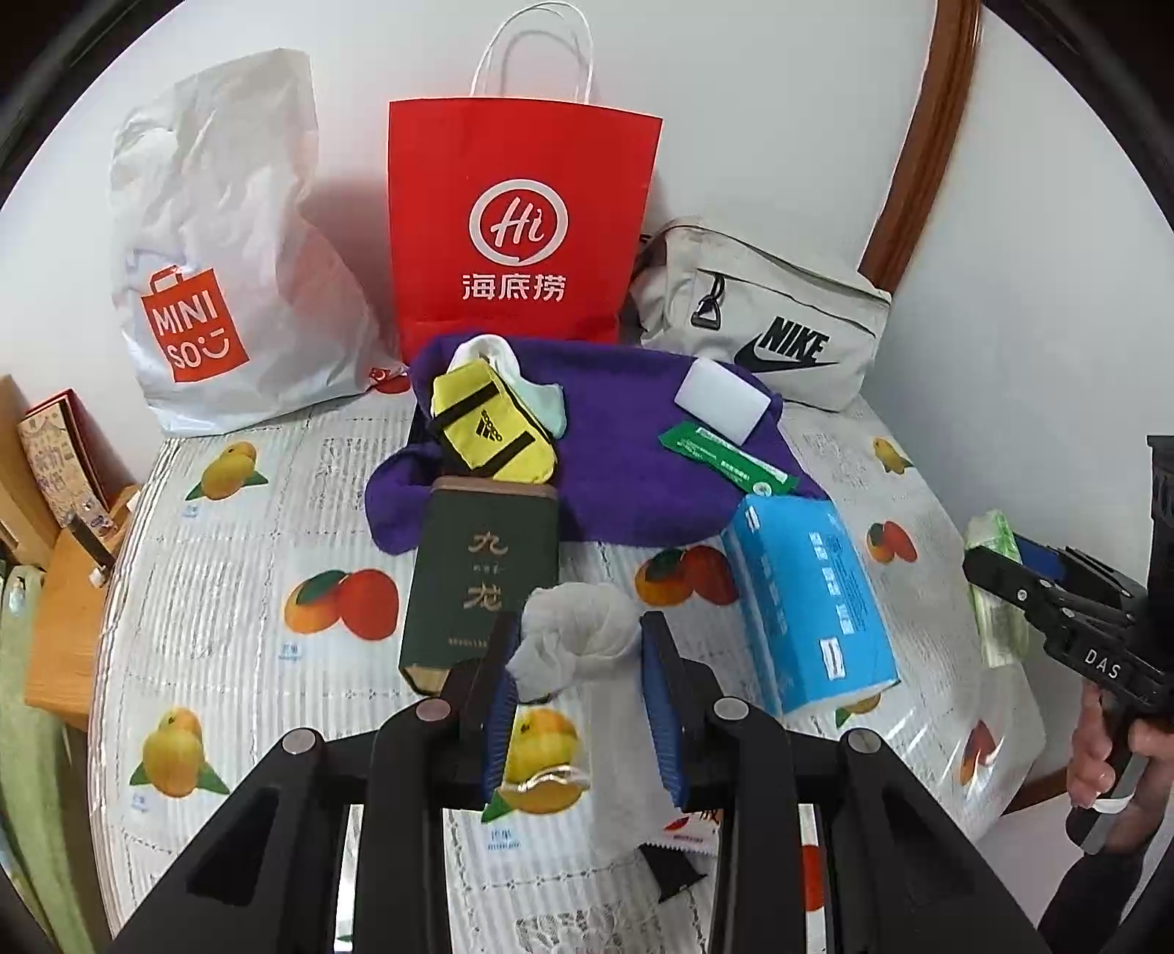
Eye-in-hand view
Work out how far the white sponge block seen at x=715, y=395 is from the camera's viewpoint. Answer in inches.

Roughly 15.8 inches from the viewpoint.

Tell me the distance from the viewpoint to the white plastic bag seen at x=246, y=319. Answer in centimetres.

The depth is 24.1 centimetres.

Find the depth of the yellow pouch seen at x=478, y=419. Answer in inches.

12.6 inches or so.

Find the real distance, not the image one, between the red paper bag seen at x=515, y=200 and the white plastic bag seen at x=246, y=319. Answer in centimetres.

Close to 23.5 centimetres.

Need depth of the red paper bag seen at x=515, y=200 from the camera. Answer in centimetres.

It's about 31.1 centimetres away.

